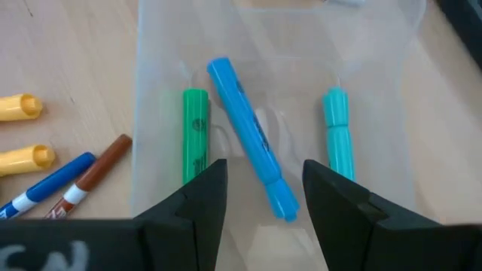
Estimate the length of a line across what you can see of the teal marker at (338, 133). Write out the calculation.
Physical size ~ 1.5 cm
Edge pixels: (326, 135), (349, 133)
Size in pixels = sqrt((349 - 326)**2 + (135 - 133)**2) = 23 px
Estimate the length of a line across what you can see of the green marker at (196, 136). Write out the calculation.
Physical size ~ 1.7 cm
Edge pixels: (183, 136), (208, 136)
Size in pixels = 208 - 183 = 25 px
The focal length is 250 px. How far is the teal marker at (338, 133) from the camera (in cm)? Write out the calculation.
Depth = focal length * physical size / size in pixels = 250 * 1.5 / 23 = 16.3 cm
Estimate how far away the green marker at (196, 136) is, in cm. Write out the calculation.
Depth = focal length * physical size / size in pixels = 250 * 1.7 / 25 = 17.0 cm
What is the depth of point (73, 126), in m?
0.18
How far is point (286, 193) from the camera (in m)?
0.16
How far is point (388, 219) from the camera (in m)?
0.06
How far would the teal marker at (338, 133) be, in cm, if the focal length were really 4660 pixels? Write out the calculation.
Depth = focal length * physical size / size in pixels = 4660 * 1.5 / 23 = 303.9 cm
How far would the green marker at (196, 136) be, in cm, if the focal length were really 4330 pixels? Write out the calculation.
Depth = focal length * physical size / size in pixels = 4330 * 1.7 / 25 = 294.4 cm
